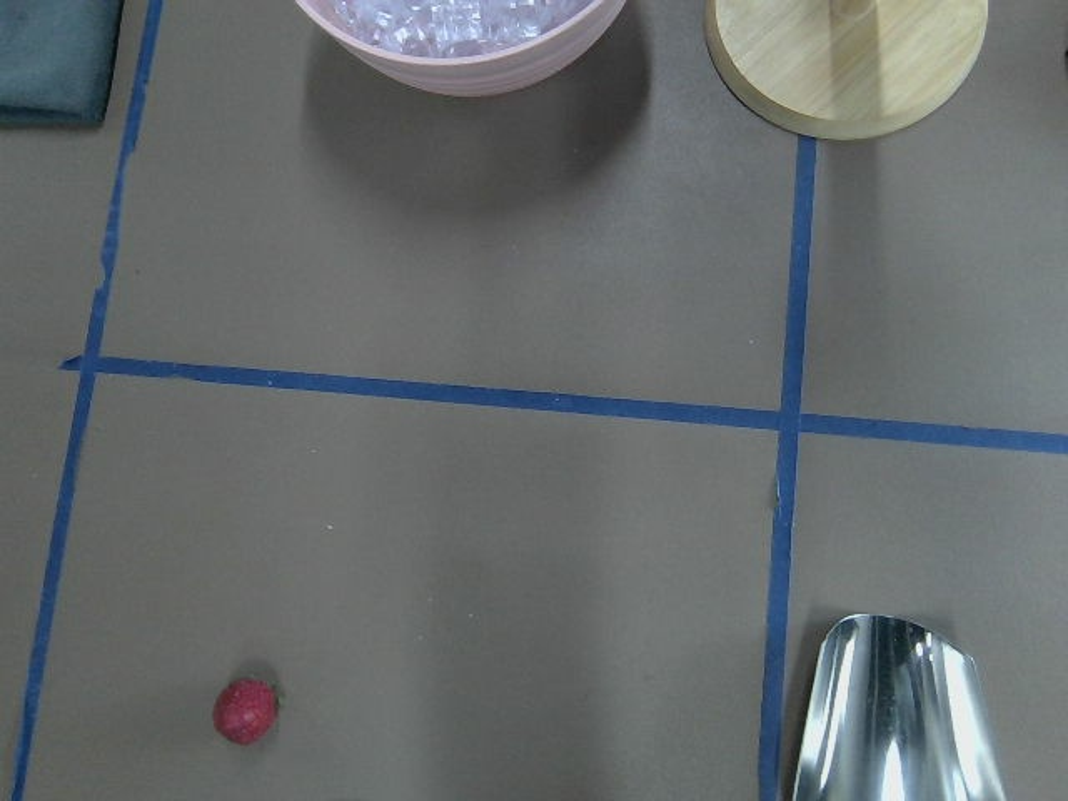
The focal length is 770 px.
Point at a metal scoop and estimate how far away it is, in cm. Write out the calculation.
Position in the image: (886, 711)
Endpoints: (808, 707), (983, 707)
Apparent size = 983 − 808 = 175 px
Actual size ≈ 8.2 cm
Depth = focal length × actual size ÷ apparent size = 770 × 8.2 ÷ 175 = 36.1 cm
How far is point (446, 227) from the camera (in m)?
0.44
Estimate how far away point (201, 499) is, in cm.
43.4
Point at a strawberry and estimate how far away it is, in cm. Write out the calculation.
Position in the image: (244, 711)
Endpoints: (216, 700), (276, 720)
Apparent size = √((276 − 216)² + (720 − 700)²) = 63 px
Actual size ≈ 3.2 cm
Depth = focal length × actual size ÷ apparent size = 770 × 3.2 ÷ 63 = 39.1 cm
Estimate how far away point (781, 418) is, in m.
0.40
